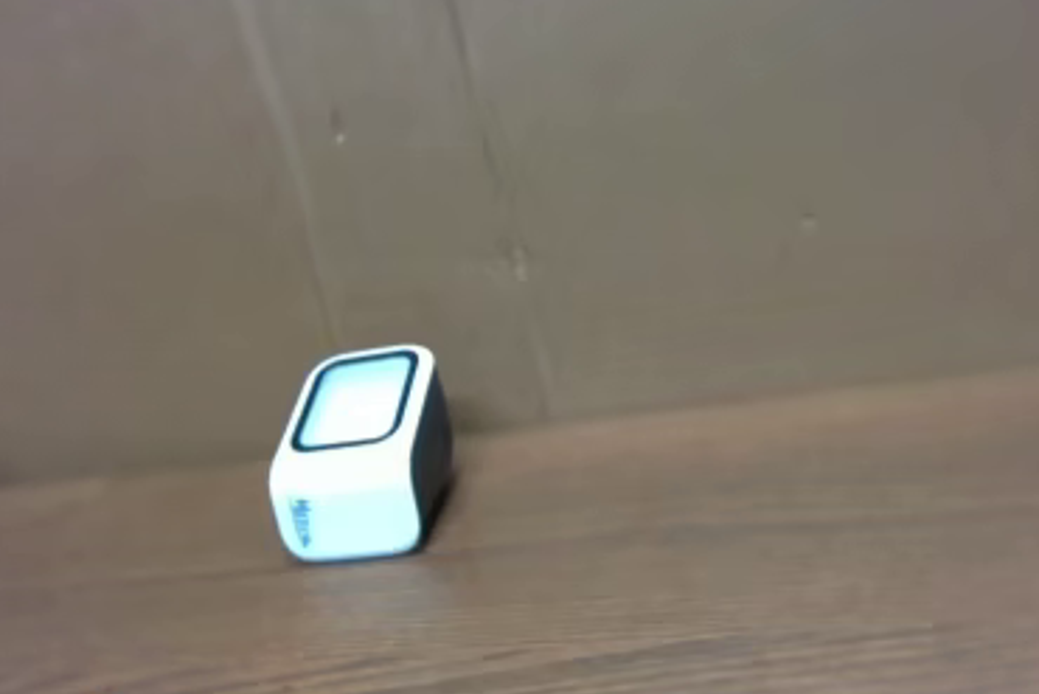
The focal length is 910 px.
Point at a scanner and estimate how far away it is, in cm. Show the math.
Pixel: (363, 456)
Edge pixels: (276, 453), (453, 453)
Size in the image = 453 - 276 = 177 px
Actual size ≈ 11.0 cm
Depth = focal length * actual size / size in the image = 910 * 11.0 / 177 = 56.6 cm
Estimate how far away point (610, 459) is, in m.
0.593
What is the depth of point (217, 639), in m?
0.495
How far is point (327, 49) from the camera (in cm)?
59.1
